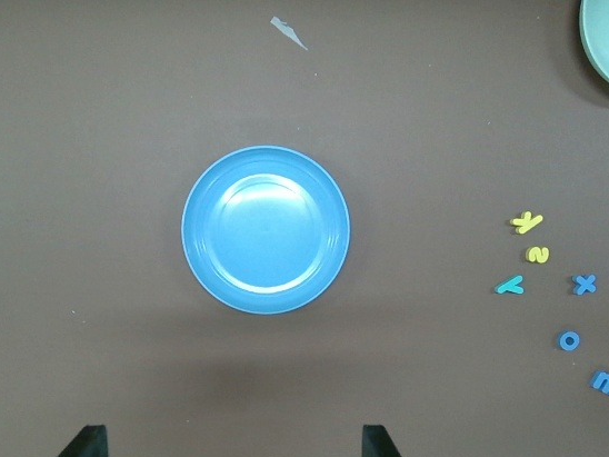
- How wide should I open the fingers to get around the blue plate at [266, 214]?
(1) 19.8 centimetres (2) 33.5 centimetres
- 1
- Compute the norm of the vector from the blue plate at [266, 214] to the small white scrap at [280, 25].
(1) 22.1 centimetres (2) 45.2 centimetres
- 1
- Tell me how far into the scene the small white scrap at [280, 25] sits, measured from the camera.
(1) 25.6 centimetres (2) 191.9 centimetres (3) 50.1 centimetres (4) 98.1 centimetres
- 3
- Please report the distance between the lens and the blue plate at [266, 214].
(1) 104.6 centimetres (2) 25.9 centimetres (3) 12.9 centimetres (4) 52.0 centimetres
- 4
